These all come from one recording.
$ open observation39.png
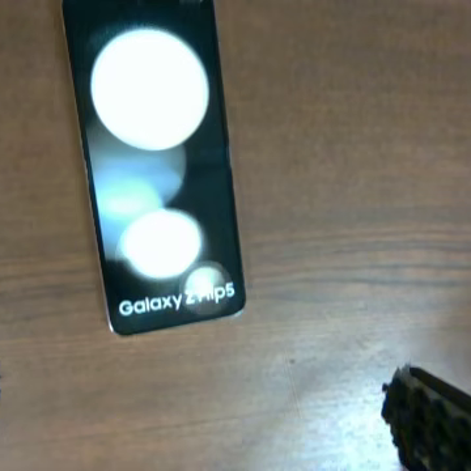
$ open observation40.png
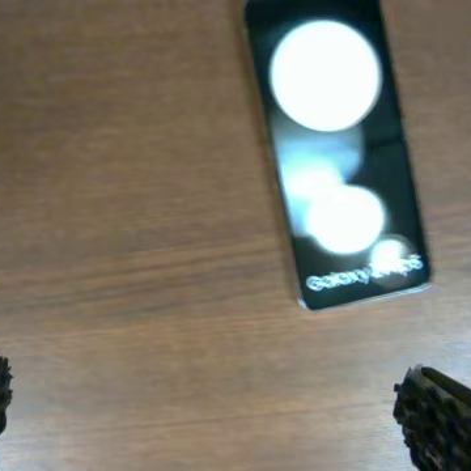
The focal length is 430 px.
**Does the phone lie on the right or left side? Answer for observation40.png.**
right

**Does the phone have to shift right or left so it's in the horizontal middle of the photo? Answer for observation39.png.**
right

